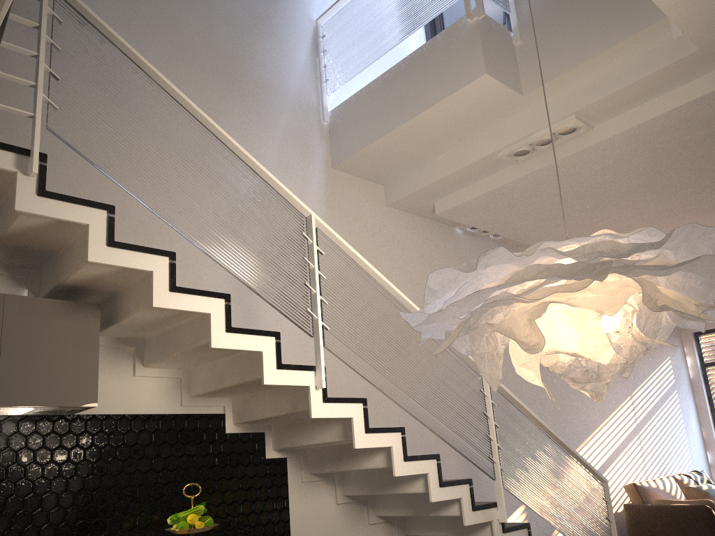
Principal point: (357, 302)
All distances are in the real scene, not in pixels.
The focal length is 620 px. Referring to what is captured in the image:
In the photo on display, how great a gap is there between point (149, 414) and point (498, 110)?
3.17 metres

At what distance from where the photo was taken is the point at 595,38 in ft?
13.1

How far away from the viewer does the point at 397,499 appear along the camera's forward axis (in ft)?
14.4

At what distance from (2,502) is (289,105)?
3.46 meters

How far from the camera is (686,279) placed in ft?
6.19

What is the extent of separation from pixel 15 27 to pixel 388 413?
3604 millimetres

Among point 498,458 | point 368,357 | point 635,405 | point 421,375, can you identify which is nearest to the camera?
point 368,357

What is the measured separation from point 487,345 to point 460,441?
2.01 meters

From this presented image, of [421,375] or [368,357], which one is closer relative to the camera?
[368,357]

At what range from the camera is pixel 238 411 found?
12.8 ft

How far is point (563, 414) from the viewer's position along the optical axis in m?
6.70

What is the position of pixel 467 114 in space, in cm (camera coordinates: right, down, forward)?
(80, -137, 452)

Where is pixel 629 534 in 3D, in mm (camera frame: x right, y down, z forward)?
(2921, 2496, 6641)

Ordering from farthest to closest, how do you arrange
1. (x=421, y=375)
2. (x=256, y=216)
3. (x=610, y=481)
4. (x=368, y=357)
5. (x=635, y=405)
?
(x=635, y=405) > (x=610, y=481) > (x=421, y=375) > (x=368, y=357) > (x=256, y=216)

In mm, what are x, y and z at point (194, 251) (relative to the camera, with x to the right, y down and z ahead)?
(-1074, -332, 4075)

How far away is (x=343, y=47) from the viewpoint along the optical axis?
515 centimetres

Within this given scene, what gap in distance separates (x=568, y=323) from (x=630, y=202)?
4251 millimetres

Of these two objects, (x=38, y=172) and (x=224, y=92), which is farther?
(x=224, y=92)

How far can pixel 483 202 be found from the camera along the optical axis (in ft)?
17.4

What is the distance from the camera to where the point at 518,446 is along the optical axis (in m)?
4.37

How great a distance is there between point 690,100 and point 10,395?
14.0 feet

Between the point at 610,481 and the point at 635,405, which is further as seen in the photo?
the point at 635,405

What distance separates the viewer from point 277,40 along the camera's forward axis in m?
5.10
